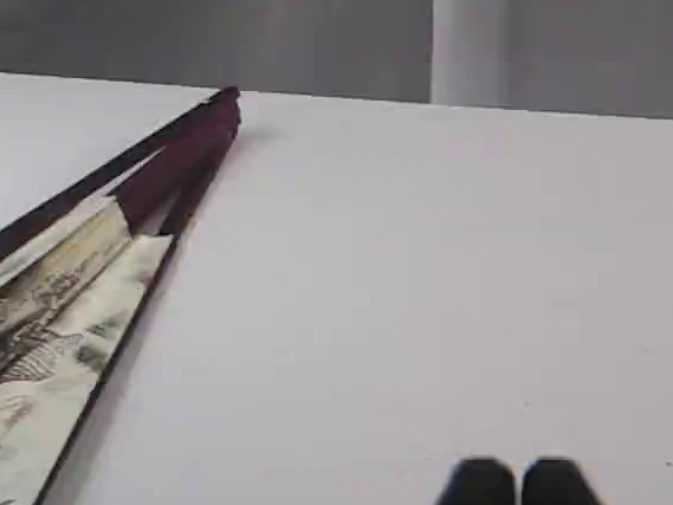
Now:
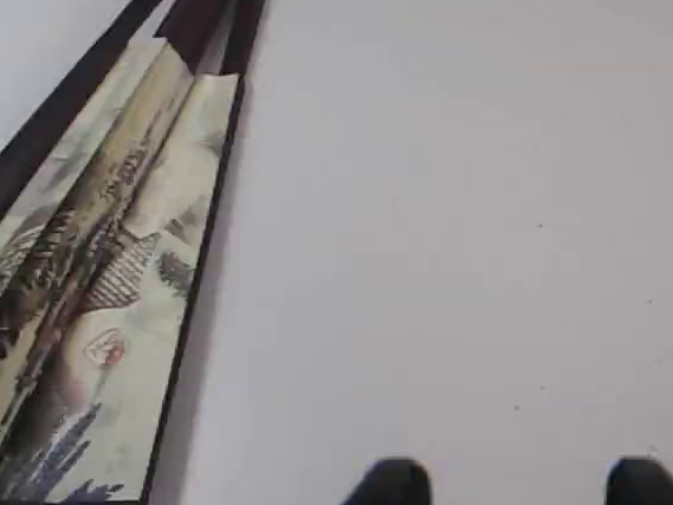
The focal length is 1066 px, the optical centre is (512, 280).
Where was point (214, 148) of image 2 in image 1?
[143, 281]
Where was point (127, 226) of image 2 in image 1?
[51, 328]
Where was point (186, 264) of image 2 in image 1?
[103, 352]
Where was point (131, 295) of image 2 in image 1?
[46, 373]
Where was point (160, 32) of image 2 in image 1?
[111, 193]
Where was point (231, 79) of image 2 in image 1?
[165, 239]
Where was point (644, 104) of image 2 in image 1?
[526, 275]
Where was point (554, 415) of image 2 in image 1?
[438, 477]
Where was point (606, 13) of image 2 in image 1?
[497, 219]
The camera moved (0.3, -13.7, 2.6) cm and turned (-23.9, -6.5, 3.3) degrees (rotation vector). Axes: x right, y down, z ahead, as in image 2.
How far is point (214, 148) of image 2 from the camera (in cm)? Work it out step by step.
Same point in image 1: (143, 281)
Lens distortion: small
With the camera's turn undone = (143, 281) rotated by (23.9, 6.5, -3.3) degrees = (237, -163)
Disparity in y = -163 − 148 = -311 px
Pixels from centre = -163 − 280 = -443 px
Depth = (focal length × move down − pixels from centre × move ahead) / disparity = (1066 × (-13.7) − (-443) × 2.6) / (-311) = (-14604.2 − (-1151.8)) / (-311) = -13452.4 / (-311) = 43.3 cm
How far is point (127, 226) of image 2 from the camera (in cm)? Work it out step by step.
Same point in image 1: (51, 328)
Lens distortion: small
With the camera's turn undone = (51, 328) rotated by (23.9, 6.5, -3.3) degrees = (155, -103)
Disparity in y = -103 − 226 = -329 px
Pixels from centre = -103 − 280 = -383 px
Depth = (focal length × move down − pixels from centre × move ahead) / disparity = (1066 × (-13.7) − (-383) × 2.6) / (-329) = (-14604.2 − (-995.8)) / (-329) = -13608.4 / (-329) = 41.4 cm
